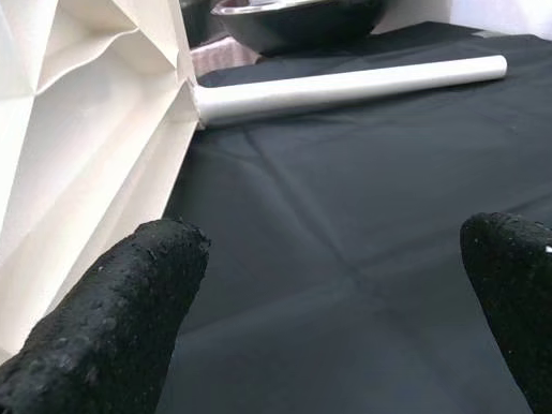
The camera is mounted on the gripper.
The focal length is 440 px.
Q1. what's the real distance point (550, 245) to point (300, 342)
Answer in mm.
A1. Somewhere around 195 millimeters.

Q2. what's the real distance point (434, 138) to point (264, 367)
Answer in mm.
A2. Somewhere around 299 millimeters.

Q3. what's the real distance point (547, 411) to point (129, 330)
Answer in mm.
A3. Somewhere around 67 millimeters.

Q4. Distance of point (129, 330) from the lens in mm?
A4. Estimated at 67 millimeters.

